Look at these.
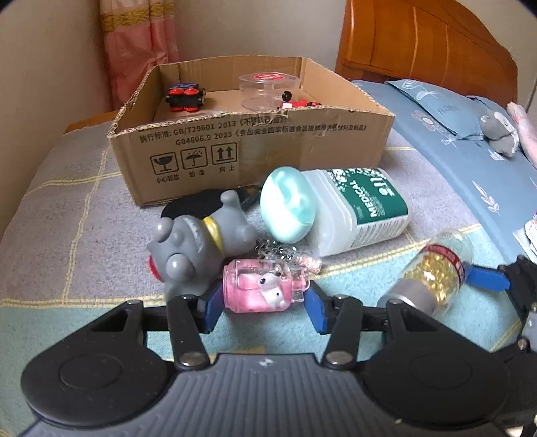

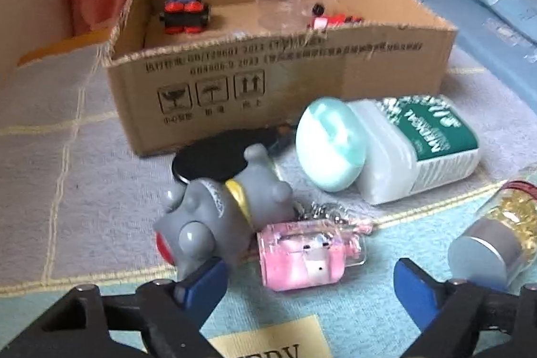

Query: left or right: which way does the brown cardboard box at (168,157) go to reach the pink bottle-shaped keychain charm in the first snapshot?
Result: right
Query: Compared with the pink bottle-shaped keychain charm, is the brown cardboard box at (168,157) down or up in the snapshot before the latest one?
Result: up
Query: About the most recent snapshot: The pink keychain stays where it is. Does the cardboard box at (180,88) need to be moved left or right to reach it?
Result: right
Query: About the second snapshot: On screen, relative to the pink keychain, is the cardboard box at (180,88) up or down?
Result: up
